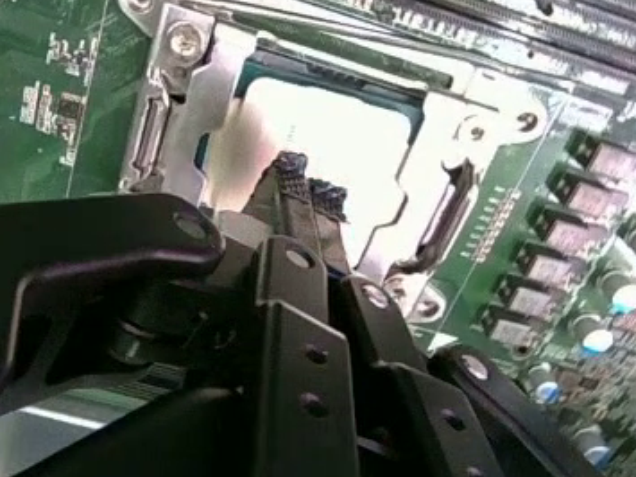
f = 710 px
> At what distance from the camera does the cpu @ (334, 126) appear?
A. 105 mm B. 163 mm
B.
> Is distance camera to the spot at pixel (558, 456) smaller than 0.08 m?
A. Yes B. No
B.
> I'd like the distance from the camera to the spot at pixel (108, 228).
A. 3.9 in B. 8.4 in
A.
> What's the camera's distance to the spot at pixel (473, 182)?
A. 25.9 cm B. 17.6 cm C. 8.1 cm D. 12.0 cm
B.
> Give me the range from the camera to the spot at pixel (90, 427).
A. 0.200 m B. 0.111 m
A.
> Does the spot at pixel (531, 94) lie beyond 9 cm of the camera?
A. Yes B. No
A.
